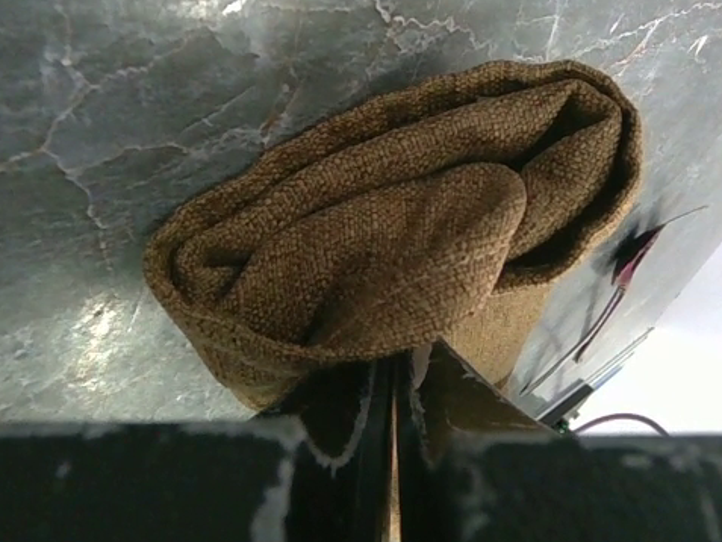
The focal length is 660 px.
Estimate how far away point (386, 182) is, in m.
0.107
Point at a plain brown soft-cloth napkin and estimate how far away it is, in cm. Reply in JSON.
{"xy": [397, 232], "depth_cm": 10.1}
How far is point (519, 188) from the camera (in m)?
0.104
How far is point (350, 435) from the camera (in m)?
0.071
